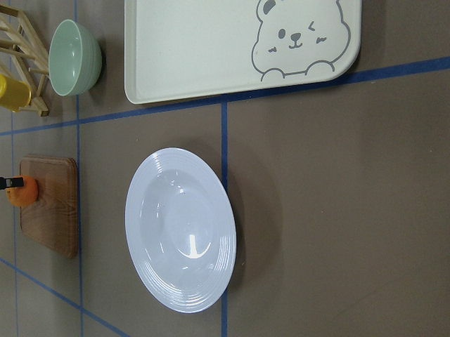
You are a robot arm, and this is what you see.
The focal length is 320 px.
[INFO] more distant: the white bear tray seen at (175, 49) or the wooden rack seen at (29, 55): wooden rack
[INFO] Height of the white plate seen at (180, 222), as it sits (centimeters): 3.4
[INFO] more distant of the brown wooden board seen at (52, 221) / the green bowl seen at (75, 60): brown wooden board
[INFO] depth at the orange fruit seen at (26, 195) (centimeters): 77.2
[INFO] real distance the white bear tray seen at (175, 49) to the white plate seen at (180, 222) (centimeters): 25.4
